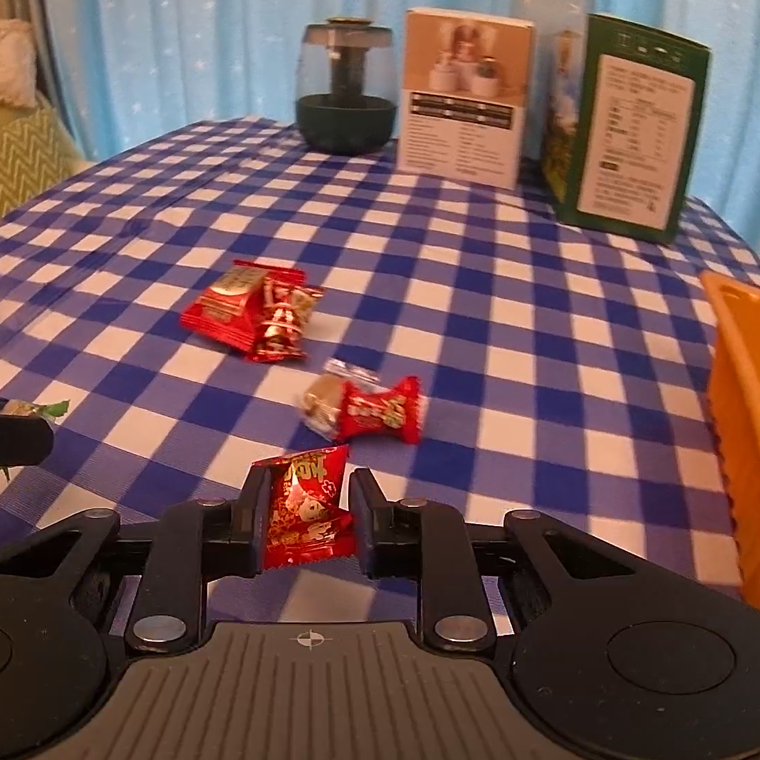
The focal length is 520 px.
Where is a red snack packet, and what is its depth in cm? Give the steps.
Position in the image: (393, 413)
Edges: (340, 409), (421, 409)
Size in the image = 421 - 340 = 81 px
Real size: about 3.7 cm
Distance from the camera = focal length * real size / size in the image = 520 * 3.7 / 81 = 23.8 cm
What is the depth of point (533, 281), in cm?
33.9
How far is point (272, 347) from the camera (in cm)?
27.5
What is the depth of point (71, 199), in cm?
47.4
